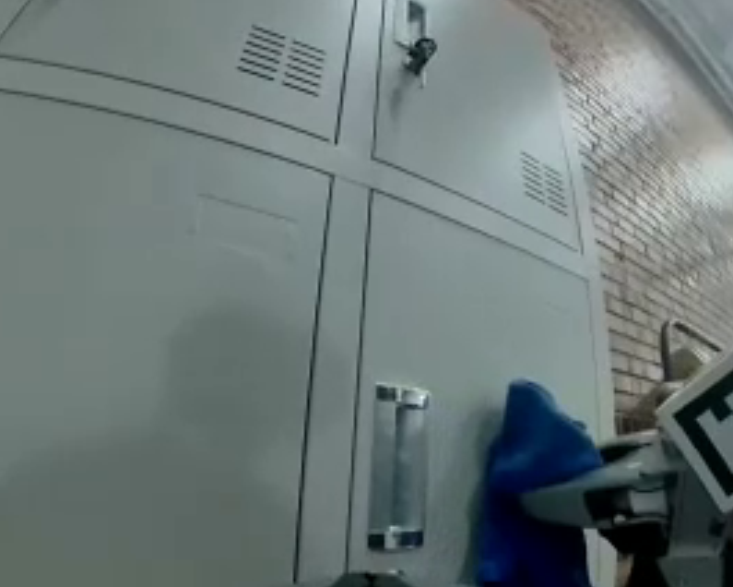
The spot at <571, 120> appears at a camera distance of 53.7 centimeters.
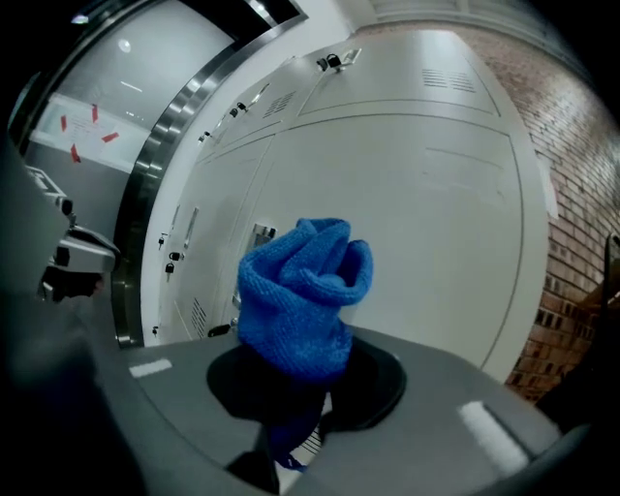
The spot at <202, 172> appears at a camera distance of 36.3 centimeters.
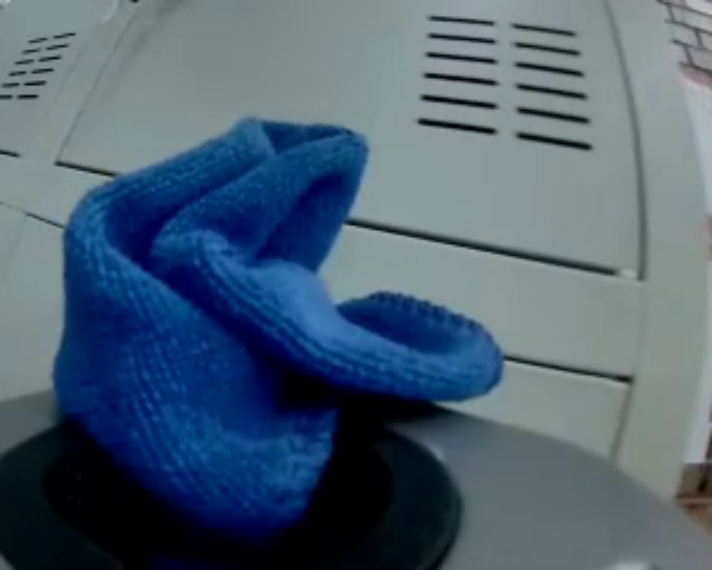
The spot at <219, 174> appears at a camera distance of 7.5 centimeters.
